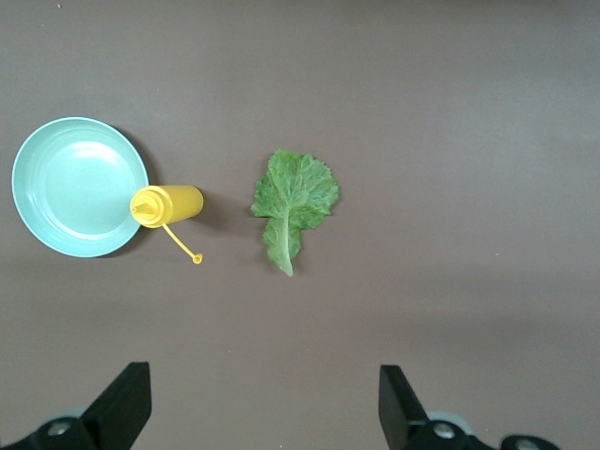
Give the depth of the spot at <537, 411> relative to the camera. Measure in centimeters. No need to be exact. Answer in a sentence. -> The spot at <537, 411> appears at a camera distance of 60 centimetres.
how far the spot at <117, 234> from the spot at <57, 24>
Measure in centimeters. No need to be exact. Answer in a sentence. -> Measured in 3D, the distance from the spot at <117, 234> to the spot at <57, 24> is 31 centimetres.
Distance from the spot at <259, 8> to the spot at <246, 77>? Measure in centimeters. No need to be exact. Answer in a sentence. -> The actual distance between the spot at <246, 77> and the spot at <259, 8> is close to 9 centimetres.
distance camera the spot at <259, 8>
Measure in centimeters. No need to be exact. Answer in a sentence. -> In this image, the depth of the spot at <259, 8> is roughly 54 centimetres.
